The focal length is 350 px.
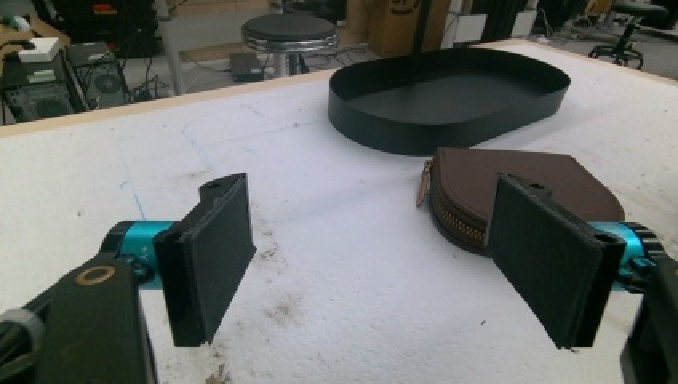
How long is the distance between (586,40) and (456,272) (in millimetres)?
3390

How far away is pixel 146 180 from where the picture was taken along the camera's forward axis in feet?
0.850

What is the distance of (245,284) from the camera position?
18.7 centimetres

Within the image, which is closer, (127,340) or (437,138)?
(127,340)

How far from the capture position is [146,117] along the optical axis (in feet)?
1.117

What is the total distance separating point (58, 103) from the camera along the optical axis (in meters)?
1.173

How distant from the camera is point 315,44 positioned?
1.096 metres

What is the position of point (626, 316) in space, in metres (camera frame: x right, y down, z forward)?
(0.154, 0.066, 0.185)

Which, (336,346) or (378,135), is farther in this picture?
(378,135)

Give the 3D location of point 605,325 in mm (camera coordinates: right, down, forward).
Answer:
(139, 69, 179)

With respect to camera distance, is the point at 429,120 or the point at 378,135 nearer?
the point at 378,135

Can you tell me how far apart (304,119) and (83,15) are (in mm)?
2245

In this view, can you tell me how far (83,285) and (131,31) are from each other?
7.930 feet

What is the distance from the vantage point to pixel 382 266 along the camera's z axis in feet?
0.667

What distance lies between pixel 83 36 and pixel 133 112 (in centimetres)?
216.7

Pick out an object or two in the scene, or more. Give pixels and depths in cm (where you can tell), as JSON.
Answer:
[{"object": "tray", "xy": [432, 135], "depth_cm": 29.0}, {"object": "pouch", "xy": [514, 170]}]

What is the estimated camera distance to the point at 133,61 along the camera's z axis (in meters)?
2.044

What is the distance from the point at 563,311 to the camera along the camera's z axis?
0.237 ft
